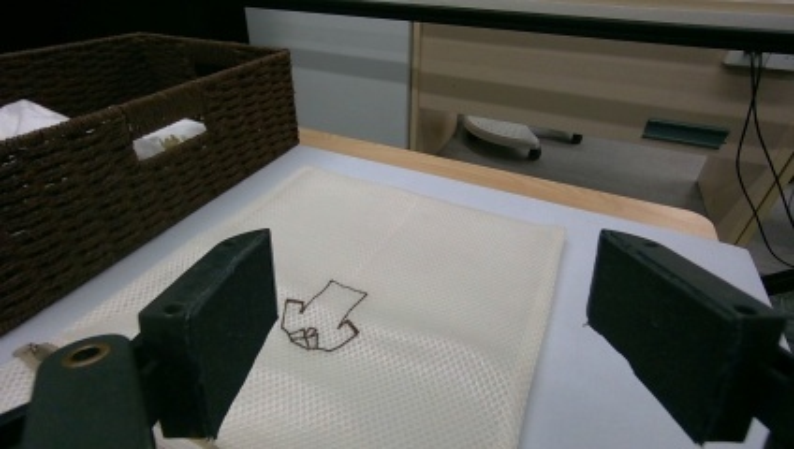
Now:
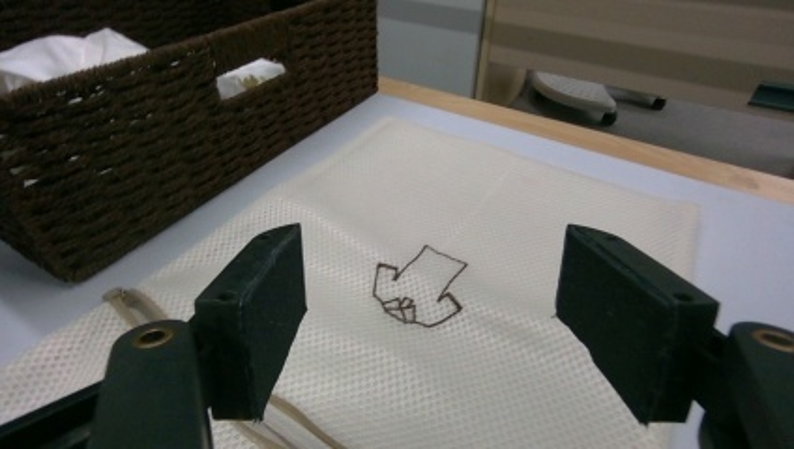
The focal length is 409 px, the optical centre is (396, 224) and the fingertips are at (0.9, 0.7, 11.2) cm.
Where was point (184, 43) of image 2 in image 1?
[98, 113]
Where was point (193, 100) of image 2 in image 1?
[110, 162]
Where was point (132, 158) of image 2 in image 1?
[46, 218]
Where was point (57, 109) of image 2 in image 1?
out of view
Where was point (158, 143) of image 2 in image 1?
[74, 203]
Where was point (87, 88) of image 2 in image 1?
[1, 158]
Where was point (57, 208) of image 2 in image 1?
out of view
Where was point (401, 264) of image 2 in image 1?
[307, 298]
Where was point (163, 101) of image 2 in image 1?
[79, 165]
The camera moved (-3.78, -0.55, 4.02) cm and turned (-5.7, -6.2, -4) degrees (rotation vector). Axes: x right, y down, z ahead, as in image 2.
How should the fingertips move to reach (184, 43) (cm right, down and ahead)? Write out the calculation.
In image 1: (98, 113)
Lens distortion: small
With the camera's turn undone = (98, 113) rotated by (5.7, 6.2, 4) degrees = (162, 59)
Disparity in x = 162 - 184 = -22 px
Pixels from centre = 162 - 396 = -234 px
Depth = (focal length * move right - pixels from centre * move ahead) / disparity = (409 * (-3.78) - (-234) * 4.02) / (-22) = (-1546.02 - (-940.68)) / (-22) = -605.34 / (-22) = 27.5 cm
Right of the camera: about -14.4 cm
Down from the camera: about -12.3 cm
From the fingertips = (right, down, depth) - fingertips = (-14.4, -12.3, 27.5) - (0.9, 0.7, 11.2) = (-15.3, -13.0, 16.3) cm
Between the fingers? no
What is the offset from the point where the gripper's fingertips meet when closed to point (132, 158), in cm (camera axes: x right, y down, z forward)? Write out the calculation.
In image 1: (46, 218)
Lens distortion: small
With the camera's turn undone = (46, 218) rotated by (5.7, 6.2, 4) degrees = (116, 158)
Disparity in x = 116 - 132 = -16 px
Pixels from centre = 116 - 396 = -280 px
Depth = (focal length * move right - pixels from centre * move ahead) / disparity = (409 * (-3.78) - (-280) * 4.02) / (-16) = (-1546.02 - (-1125.6)) / (-16) = -420.42 / (-16) = 26.3 cm
Right of the camera: about -17.2 cm
Down from the camera: about -4.3 cm
From the fingertips = (right, down, depth) - fingertips = (-17.2, -4.3, 26.3) - (0.9, 0.7, 11.2) = (-18.1, -5.0, 15.1) cm
Between the fingers? no
